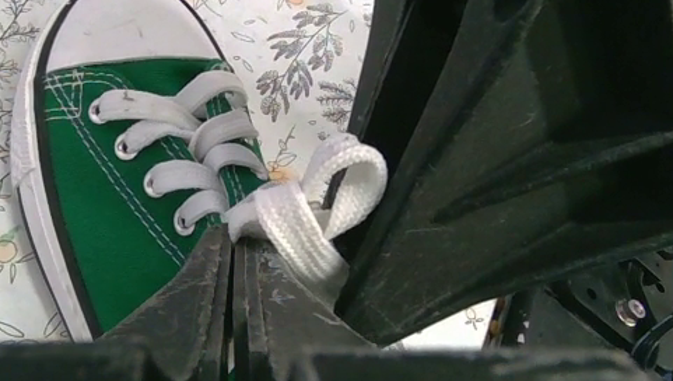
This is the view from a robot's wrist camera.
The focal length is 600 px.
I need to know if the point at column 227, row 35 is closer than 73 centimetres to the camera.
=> Yes
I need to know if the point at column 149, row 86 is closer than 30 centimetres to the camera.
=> Yes
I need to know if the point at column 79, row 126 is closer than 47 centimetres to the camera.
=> Yes
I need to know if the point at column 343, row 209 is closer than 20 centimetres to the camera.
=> Yes
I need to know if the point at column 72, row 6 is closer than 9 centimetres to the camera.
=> No
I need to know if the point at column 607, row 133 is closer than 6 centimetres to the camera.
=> No
